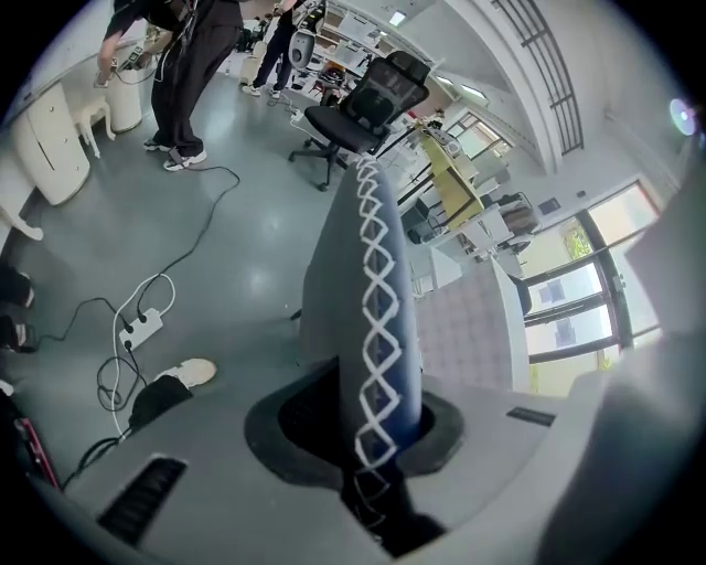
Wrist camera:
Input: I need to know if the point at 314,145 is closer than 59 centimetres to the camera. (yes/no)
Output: no
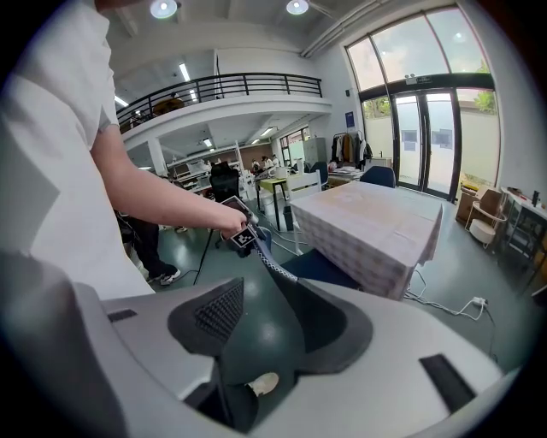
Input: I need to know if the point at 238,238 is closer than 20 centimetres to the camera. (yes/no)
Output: no
